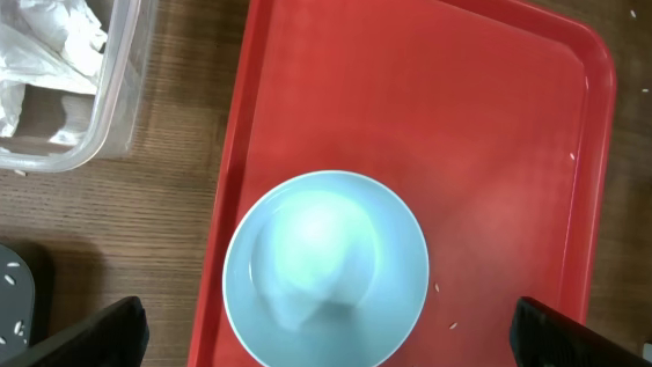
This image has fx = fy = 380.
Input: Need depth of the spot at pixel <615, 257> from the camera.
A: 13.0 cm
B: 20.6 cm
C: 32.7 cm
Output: C
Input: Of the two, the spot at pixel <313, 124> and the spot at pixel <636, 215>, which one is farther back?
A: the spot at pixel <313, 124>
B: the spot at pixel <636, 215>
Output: B
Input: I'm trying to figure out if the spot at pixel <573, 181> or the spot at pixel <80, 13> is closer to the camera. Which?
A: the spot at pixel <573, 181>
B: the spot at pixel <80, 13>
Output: B
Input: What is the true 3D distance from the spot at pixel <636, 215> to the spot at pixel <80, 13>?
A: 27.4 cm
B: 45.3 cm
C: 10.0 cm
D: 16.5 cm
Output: B
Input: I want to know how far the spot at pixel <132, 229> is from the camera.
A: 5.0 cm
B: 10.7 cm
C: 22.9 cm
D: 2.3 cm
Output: C
